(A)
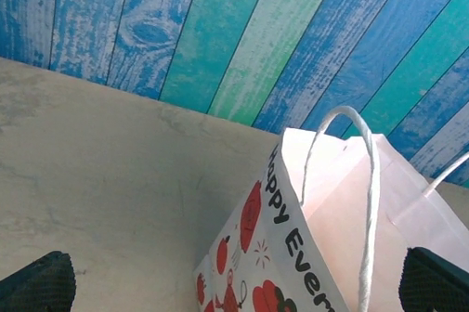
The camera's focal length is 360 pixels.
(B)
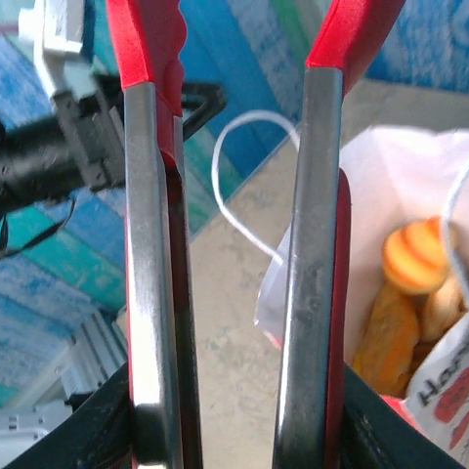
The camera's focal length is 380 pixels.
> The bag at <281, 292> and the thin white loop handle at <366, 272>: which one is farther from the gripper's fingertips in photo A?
the bag
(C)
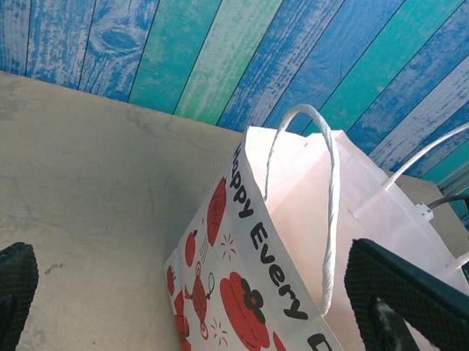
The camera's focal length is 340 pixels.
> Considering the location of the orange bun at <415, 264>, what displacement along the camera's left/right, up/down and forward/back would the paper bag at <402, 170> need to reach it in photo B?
right 19 mm / down 87 mm / forward 13 mm
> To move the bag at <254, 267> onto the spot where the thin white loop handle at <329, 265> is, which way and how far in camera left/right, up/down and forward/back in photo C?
right 26 mm / up 23 mm / back 60 mm
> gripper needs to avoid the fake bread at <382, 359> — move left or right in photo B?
left
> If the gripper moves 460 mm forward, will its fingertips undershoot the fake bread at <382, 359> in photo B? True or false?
false
